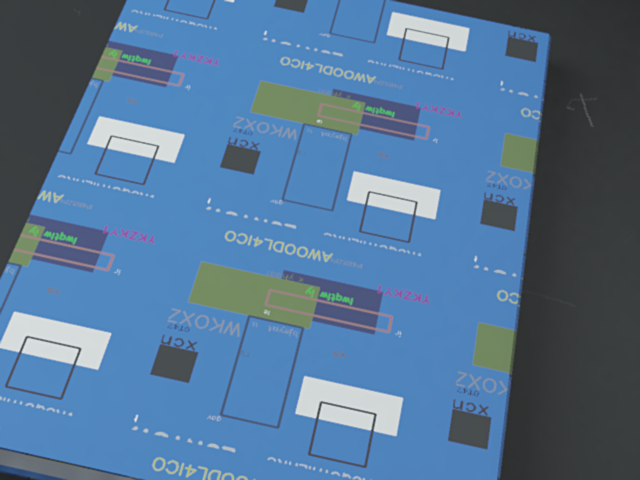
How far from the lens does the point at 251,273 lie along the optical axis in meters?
0.46

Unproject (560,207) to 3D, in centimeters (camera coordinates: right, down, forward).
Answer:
(8.8, -1.2, 52.0)

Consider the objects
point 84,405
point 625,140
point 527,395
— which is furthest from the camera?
point 625,140

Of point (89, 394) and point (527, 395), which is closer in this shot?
point (89, 394)

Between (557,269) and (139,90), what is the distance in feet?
0.54

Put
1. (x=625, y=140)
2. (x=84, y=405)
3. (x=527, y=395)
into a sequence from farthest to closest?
(x=625, y=140) > (x=527, y=395) > (x=84, y=405)

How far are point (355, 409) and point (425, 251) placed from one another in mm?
71

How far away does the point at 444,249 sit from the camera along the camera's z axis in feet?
1.58

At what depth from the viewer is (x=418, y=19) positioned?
0.56 m

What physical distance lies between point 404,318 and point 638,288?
9.3 cm

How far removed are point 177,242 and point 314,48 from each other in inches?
4.48

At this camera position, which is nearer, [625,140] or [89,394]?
[89,394]

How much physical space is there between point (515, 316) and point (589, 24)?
0.18 meters

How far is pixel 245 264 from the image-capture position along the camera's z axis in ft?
1.53

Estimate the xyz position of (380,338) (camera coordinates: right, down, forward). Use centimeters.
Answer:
(1.9, 3.1, 45.1)

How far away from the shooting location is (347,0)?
564 millimetres

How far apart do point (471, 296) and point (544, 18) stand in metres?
0.17

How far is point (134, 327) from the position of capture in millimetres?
443

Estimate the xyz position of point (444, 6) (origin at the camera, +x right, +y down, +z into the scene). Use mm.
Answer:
(52, -97, 591)

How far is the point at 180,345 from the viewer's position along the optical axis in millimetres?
440

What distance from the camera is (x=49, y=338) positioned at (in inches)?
17.16

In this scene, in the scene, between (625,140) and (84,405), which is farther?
(625,140)

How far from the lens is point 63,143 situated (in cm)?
49.2
